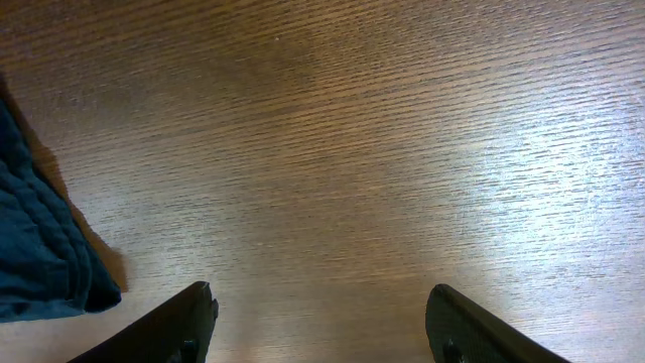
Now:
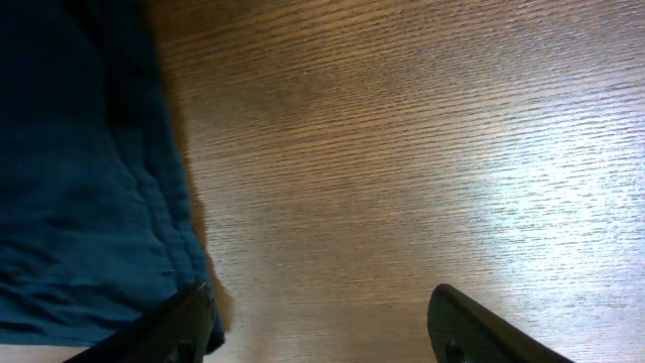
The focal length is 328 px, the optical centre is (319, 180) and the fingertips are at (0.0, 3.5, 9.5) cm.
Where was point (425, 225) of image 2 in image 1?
[407, 199]
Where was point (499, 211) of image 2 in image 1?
[481, 182]
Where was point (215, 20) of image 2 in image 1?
out of view
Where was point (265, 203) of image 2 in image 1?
[241, 180]
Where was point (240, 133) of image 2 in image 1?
[211, 106]
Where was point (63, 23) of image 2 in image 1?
out of view
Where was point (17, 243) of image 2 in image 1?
out of view
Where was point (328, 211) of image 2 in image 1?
[306, 187]
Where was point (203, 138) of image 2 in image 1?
[172, 112]
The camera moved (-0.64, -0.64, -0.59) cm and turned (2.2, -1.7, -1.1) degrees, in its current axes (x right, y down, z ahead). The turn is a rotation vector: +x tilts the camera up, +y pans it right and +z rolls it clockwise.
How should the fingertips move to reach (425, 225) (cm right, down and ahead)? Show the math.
Match in image 1: (407, 199)
Lens distortion: small
With the camera's turn undone = (407, 199) rotated by (-2.2, 1.7, 1.1) degrees = (417, 214)
Disparity in y = 214 - 225 = -11 px
Pixels from centre = 214 - 180 = 34 px
Depth = (focal length * move down - pixels from centre * move ahead) / disparity = (328 * (-0.64) - 34 * (-0.59)) / (-11) = (-209.92 - (-20.06)) / (-11) = -189.86 / (-11) = 17.3 cm
Right of the camera = (x - centre x) * depth / focal length = (425 - 319) * 17.3 / 328 = 5.6 cm
Down from the camera = (y - centre y) * depth / focal length = (225 - 180) * 17.3 / 328 = 2.4 cm
Offset = (right, down, depth) - fingertips = (5.6, 2.4, 17.3) - (0.0, 3.5, 9.5) = (5.6, -1.1, 7.8) cm
Would the fingertips close on that exact spot? no
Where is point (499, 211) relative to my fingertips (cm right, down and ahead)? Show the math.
Match in image 1: (481, 182)
Lens distortion: small
With the camera's turn undone = (481, 182) rotated by (-2.2, 1.7, 1.1) degrees = (493, 198)
Disparity in y = 198 - 211 = -13 px
Pixels from centre = 198 - 180 = 18 px
Depth = (focal length * move down - pixels from centre * move ahead) / disparity = (328 * (-0.64) - 18 * (-0.59)) / (-13) = (-209.92 - (-10.62)) / (-13) = -199.3 / (-13) = 15.3 cm
Right of the camera = (x - centre x) * depth / focal length = (499 - 319) * 15.3 / 328 = 8.4 cm
Down from the camera = (y - centre y) * depth / focal length = (211 - 180) * 15.3 / 328 = 1.4 cm
Offset = (right, down, depth) - fingertips = (8.4, 1.4, 15.3) - (0.0, 3.5, 9.5) = (8.4, -2.1, 5.8) cm
Would the fingertips close on that exact spot? no
